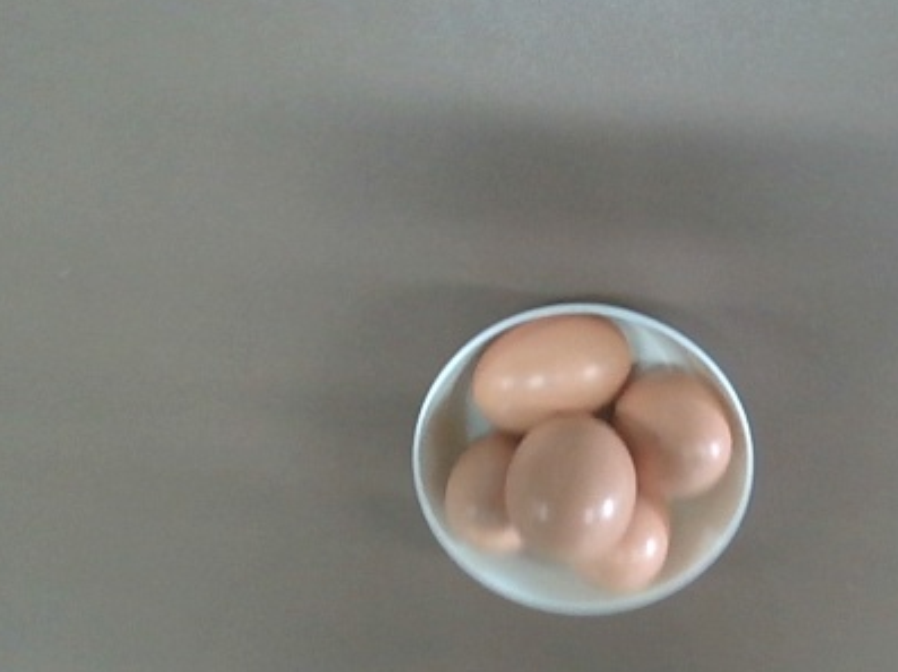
Planning a pinch grasp: is the brown egg near [557, 363] narrower than the 1.9 centimetres finger gap?
Answer:
No
I'm wondering whether the bowl is less wide than 6 centimetres.
Answer:
No
What depth would a depth sensor at the camera report for the bowl?
Answer:
32.4 centimetres
Please tell me how long the brown egg near [557, 363] is.
Answer:
5.6 centimetres
Depth to the brown egg near [557, 363], please.
Answer:
30.1 centimetres
